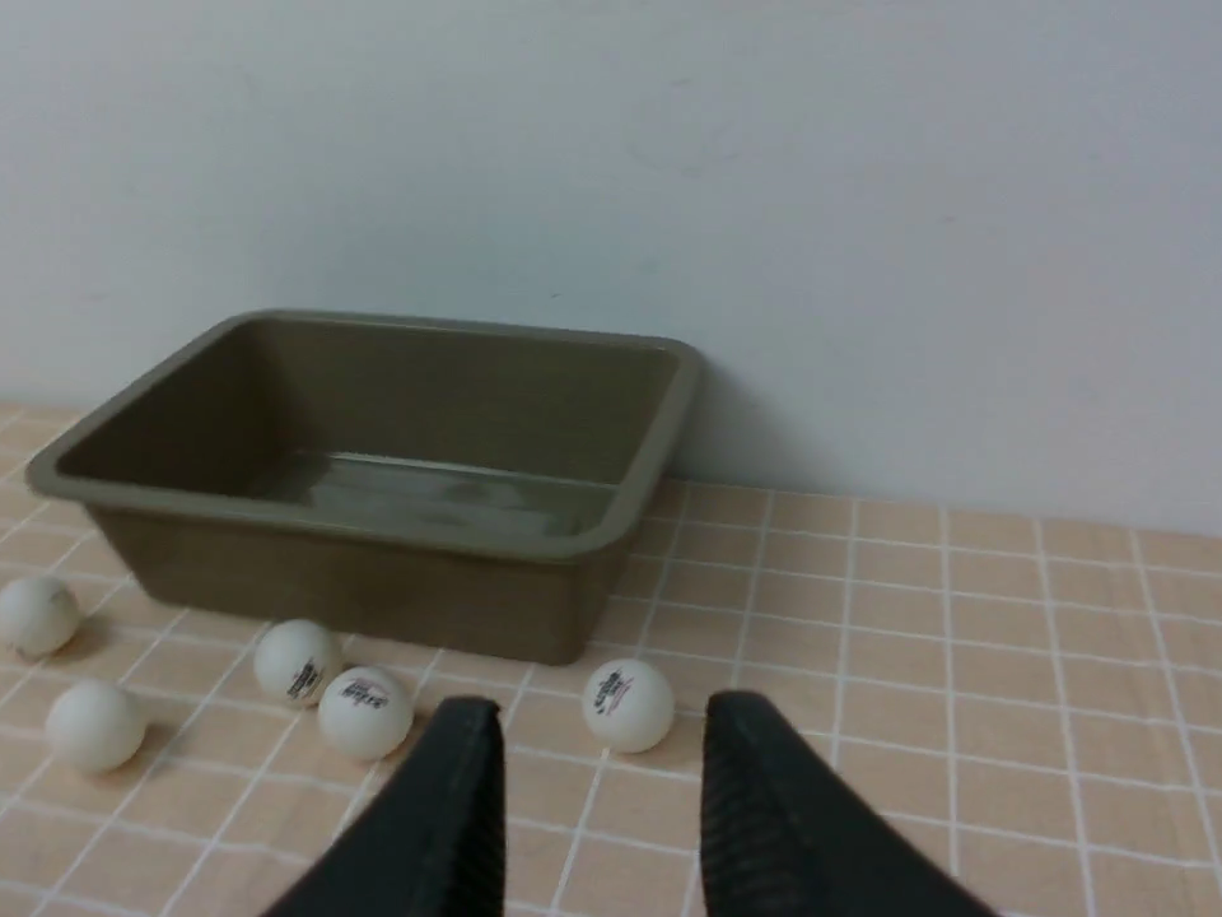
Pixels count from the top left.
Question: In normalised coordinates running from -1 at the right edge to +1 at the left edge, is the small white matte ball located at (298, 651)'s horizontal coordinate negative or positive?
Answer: positive

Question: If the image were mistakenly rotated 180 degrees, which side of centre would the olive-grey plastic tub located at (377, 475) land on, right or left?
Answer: right

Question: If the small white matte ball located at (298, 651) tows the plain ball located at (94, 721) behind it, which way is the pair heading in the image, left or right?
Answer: right

